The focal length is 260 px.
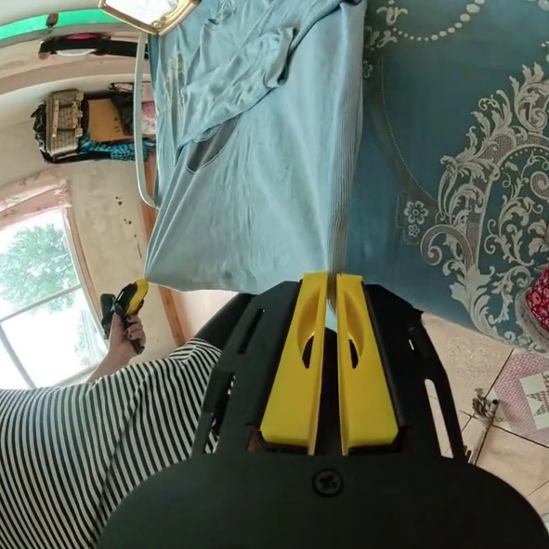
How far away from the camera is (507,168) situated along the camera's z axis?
0.30 m

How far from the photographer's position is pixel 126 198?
3702 millimetres

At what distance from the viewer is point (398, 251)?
1.669 feet

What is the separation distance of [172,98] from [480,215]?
139.8cm

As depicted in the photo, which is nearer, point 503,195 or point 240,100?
point 503,195

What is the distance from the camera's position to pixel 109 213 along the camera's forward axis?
3586 mm

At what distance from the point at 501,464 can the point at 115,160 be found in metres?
5.21

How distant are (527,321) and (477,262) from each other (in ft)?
0.50

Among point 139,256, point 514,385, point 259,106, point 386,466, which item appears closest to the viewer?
point 386,466

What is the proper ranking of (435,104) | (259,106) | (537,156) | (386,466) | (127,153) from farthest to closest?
(127,153)
(259,106)
(435,104)
(537,156)
(386,466)

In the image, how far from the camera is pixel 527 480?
2.690 feet

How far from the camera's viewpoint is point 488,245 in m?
0.36

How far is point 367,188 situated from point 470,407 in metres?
1.43

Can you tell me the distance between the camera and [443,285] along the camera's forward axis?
447mm

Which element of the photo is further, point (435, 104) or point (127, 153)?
point (127, 153)

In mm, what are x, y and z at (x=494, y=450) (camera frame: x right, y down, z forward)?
(1333, 1136, 1008)

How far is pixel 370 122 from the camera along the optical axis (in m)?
0.47

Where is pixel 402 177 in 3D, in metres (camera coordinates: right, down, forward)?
(0.247, -0.196, 0.454)

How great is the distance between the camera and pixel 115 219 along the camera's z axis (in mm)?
3688

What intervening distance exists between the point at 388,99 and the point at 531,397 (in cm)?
148.1

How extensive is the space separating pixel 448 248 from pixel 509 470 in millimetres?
1878

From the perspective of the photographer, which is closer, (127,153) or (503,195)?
(503,195)

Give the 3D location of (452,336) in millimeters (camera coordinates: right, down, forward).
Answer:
(890, 317, 1083)
